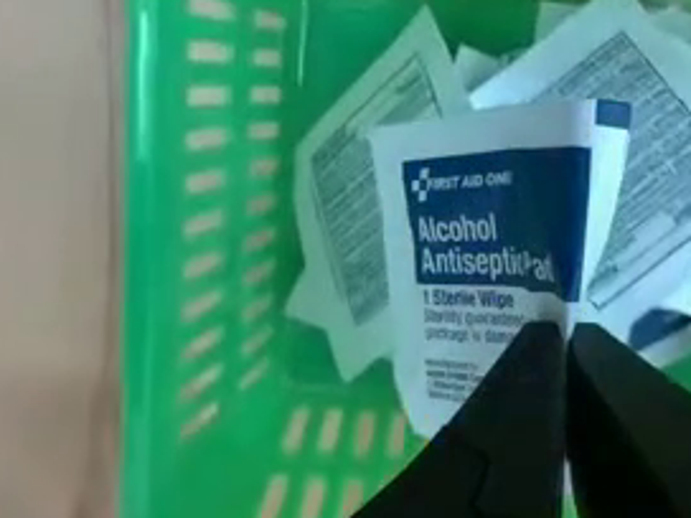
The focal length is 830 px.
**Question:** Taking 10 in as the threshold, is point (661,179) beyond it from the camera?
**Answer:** No.

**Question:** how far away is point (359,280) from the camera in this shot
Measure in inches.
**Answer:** About 6 in.

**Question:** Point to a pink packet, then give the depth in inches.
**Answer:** No pink packet in this image.

